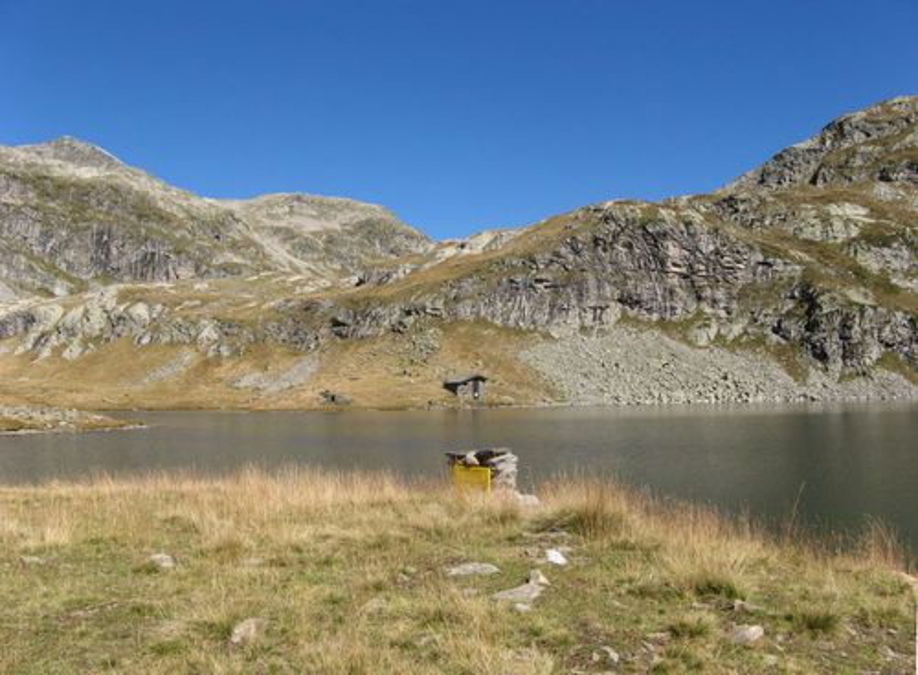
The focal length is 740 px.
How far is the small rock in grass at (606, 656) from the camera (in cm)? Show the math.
Endpoints: (592, 652), (620, 657)
True span ≈ 38.2 cm
Span in the image = √((620 − 592)² + (657 − 652)²) = 28 px
Depth = focal length × true span / span in the image = 740 × 38.2 / 28 = 1009.6 cm
